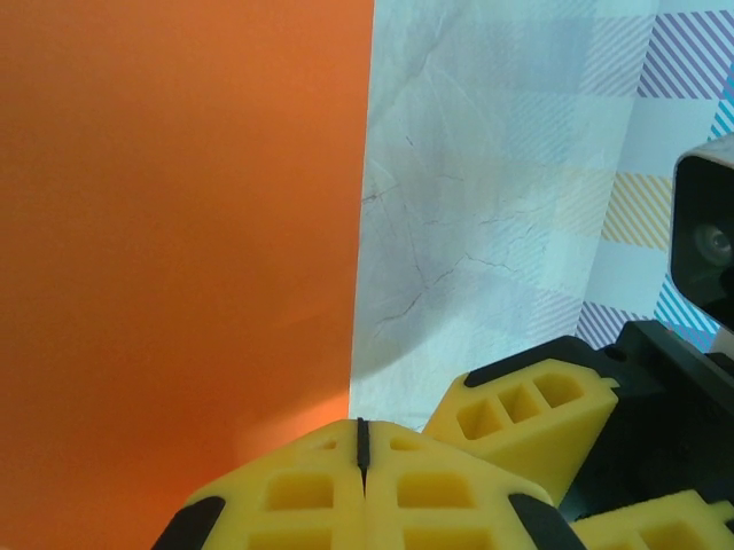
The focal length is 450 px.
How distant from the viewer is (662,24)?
48.5 centimetres

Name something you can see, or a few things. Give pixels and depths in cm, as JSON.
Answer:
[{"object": "sheet", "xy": [172, 228], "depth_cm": 8.3}]

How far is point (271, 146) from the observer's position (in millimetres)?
96

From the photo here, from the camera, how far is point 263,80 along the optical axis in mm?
90

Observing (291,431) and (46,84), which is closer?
(46,84)

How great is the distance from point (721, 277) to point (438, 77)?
0.097 m

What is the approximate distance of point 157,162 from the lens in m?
0.077

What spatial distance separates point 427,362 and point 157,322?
13.5 centimetres

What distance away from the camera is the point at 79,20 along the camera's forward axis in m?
0.063

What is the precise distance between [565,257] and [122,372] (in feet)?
1.278

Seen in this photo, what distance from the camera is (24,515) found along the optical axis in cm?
7.4

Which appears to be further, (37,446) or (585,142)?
(585,142)

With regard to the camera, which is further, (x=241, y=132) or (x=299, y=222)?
(x=299, y=222)

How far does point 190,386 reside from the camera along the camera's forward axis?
0.313 ft

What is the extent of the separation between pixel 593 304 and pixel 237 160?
606mm

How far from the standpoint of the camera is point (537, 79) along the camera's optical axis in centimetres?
22.0

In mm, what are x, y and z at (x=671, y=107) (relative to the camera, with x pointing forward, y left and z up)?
(499, -349, 190)

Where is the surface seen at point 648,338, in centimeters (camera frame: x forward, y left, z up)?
(13.0, -8.4, -1.8)
